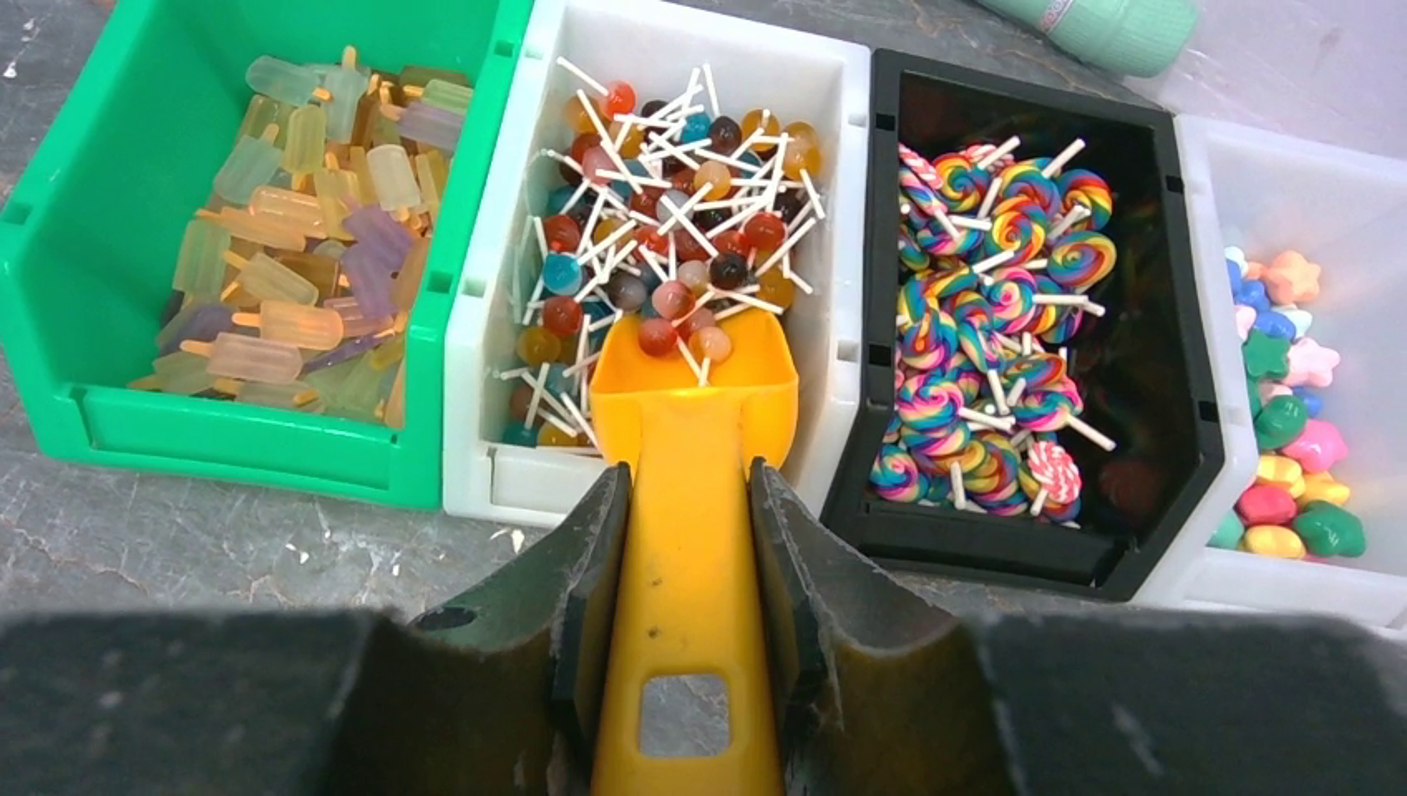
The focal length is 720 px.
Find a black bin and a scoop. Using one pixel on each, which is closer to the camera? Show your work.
Black bin: pixel (944, 106), depth ≈ 26.8 cm
Scoop: pixel (686, 430), depth ≈ 15.5 cm
Comparison: 15.5 < 26.8
Closer to the camera: scoop
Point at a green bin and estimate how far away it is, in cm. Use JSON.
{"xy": [115, 186], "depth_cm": 21.5}
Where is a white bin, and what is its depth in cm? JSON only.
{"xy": [793, 73], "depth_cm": 26.0}
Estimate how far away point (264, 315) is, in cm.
24.9
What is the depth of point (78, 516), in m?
0.240
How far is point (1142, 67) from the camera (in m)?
0.367
